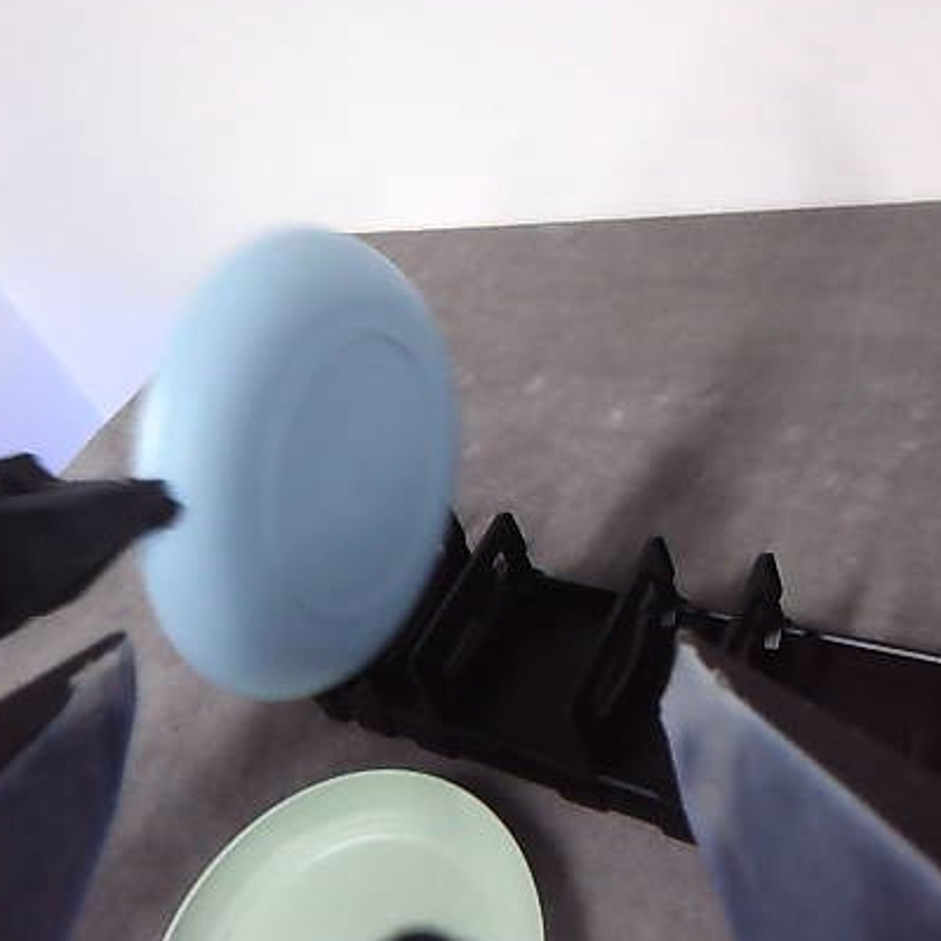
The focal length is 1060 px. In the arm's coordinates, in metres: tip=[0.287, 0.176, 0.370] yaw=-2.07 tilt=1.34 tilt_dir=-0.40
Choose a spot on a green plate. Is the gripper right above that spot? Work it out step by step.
Green plate: pixel (339, 906)
Where the gripper would land: below the picture
Gap right in the picture ≈ -0.164 m
Gap up in the picture ≈ 0.203 m
Picture right, in the arm's axes = (cos(yaw), sin(yaw)) = (cos(-2.07), sin(-2.07)) = (-0.479, -0.878)
Picture up, in the arm's axes = (-sin(yaw), cos(yaw)) = (0.878, -0.479)
Move = gap right × picture right + gap up × picture up = -0.164 × (-0.479, -0.878) + 0.203 × (0.878, -0.479) = (0.257, 0.047) m
New position = tip + move = (0.287, 0.176) + (0.257, 0.047) = (0.544, 0.223) m
Length of the move = √(0.257² + 0.047²) = 0.261 m
Lined up (within 0.02 m)? 0.261 ≥ 0.02, so no
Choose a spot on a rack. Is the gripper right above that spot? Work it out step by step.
Rack: pixel (575, 695)
Where the gripper would land: below the picture
Gap right in the picture ≈ -0.023 m
Gap up in the picture ≈ 0.244 m
Picture right, in the arm's axes = (cos(yaw), sin(yaw)) = (cos(-2.07), sin(-2.07)) = (-0.479, -0.878)
Picture up, in the arm's axes = (-sin(yaw), cos(yaw)) = (0.878, -0.479)
Move = gap right × picture right + gap up × picture up = -0.023 × (-0.479, -0.878) + 0.244 × (0.878, -0.479) = (0.225, -0.097) m
New position = tip + move = (0.287, 0.176) + (0.225, -0.097) = (0.512, 0.079) m
Length of the move = √(0.225² + (-0.097)²) = 0.245 m
Lined up (within 0.02 m)? 0.245 ≥ 0.02, so no
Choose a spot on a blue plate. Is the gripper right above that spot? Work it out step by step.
Blue plate: pixel (304, 462)
Where the gripper would land: below the picture
Gap right in the picture ≈ -0.085 m
Gap up in the picture ≈ 0.236 m
Picture right, in the arm's axes = (cos(yaw), sin(yaw)) = (cos(-2.07), sin(-2.07)) = (-0.479, -0.878)
Picture up, in the arm's axes = (-sin(yaw), cos(yaw)) = (0.878, -0.479)
Move = gap right × picture right + gap up × picture up = -0.085 × (-0.479, -0.878) + 0.236 × (0.878, -0.479) = (0.248, -0.038) m
New position = tip + move = (0.287, 0.176) + (0.248, -0.038) = (0.535, 0.138) m
Length of the move = √(0.248² + (-0.038)²) = 0.251 m
Lined up (within 0.02 m)? 0.251 ≥ 0.02, so no
